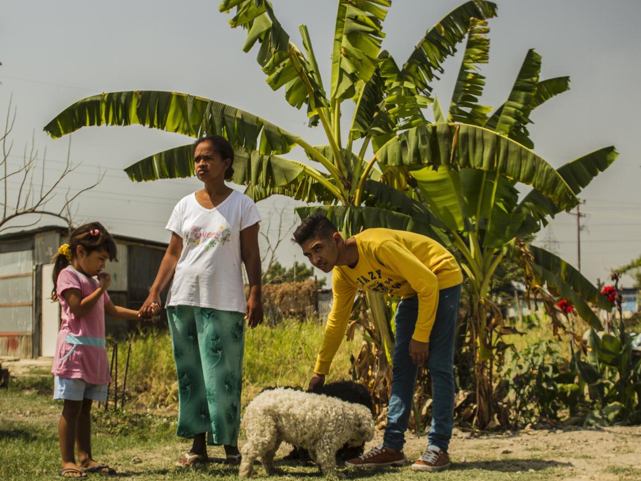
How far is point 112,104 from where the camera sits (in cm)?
675

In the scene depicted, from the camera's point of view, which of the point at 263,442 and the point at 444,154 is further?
the point at 444,154

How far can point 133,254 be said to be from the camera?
17.1 m

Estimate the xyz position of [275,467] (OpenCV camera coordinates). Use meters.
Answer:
(-0.28, 1.38, 4.16)

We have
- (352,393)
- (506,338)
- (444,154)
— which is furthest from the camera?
(506,338)

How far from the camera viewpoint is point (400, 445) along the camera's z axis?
4.38m

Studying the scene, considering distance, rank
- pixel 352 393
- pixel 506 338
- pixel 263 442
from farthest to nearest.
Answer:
pixel 506 338, pixel 352 393, pixel 263 442

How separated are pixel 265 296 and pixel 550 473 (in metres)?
13.9

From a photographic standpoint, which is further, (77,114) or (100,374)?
(77,114)

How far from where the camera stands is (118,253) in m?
16.8

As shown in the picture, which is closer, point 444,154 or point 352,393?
point 352,393

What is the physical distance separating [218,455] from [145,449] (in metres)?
0.65

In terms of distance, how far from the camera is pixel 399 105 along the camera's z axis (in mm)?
6807

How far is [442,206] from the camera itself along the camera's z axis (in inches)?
278

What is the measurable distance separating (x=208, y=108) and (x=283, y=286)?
1176 centimetres

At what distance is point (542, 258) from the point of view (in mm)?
7382

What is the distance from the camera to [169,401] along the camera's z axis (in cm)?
894

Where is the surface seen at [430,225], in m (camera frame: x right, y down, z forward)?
(1.11, -0.15, 6.89)

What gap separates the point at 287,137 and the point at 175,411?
4.01 meters

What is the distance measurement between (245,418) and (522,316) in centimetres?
730

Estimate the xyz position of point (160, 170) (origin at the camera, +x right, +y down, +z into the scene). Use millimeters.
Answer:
(-1711, -742, 7268)

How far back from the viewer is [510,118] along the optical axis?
737 centimetres

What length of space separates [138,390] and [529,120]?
20.8ft
